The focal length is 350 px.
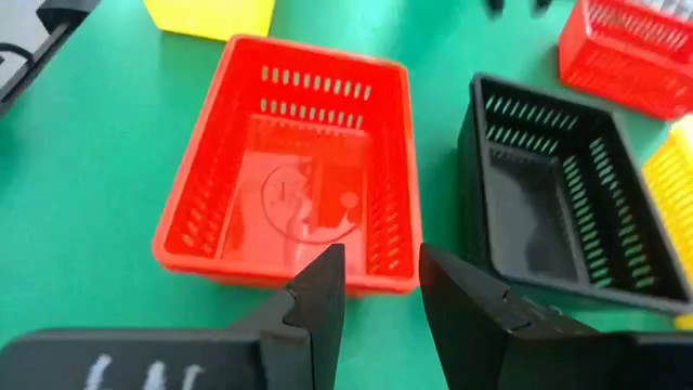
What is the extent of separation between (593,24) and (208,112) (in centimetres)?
43.9

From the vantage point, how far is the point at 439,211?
0.811 ft

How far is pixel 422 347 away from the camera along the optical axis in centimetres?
19.9

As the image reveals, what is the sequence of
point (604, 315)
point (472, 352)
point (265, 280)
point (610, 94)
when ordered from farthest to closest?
point (610, 94) → point (604, 315) → point (265, 280) → point (472, 352)

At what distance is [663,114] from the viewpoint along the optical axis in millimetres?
359

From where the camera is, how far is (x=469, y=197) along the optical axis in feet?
0.722

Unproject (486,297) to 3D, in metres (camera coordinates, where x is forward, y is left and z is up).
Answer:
(0.070, -0.028, -0.020)

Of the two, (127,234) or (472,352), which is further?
(127,234)

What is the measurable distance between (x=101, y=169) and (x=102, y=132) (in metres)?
0.031

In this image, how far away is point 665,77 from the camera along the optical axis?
12.98 inches

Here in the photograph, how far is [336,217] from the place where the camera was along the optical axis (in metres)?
0.229

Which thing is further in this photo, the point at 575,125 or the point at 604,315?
the point at 575,125

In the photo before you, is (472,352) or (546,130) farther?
(546,130)

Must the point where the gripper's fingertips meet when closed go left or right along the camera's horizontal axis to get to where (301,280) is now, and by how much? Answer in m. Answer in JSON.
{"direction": "left", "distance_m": 0.021}

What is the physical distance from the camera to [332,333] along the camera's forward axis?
0.077m

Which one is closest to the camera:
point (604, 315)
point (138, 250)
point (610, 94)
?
point (138, 250)

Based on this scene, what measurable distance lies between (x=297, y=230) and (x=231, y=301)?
0.057m

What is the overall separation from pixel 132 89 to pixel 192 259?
180mm

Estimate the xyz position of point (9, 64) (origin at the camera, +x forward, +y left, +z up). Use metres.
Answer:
(0.247, 0.240, 0.094)

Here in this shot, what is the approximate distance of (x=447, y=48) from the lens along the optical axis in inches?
14.20

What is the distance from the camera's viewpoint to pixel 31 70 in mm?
255

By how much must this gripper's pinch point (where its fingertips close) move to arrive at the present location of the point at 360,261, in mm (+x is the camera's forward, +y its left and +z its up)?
(105, 3, -21)

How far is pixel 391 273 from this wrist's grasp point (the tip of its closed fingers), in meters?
0.070

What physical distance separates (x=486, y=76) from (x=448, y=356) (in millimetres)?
213

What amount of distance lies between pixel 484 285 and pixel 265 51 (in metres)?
0.205

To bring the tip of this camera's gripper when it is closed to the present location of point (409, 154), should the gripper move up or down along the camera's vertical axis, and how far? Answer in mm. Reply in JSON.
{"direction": "up", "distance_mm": 41}

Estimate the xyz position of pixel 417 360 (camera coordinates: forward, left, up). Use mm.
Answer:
(195, -39, -91)
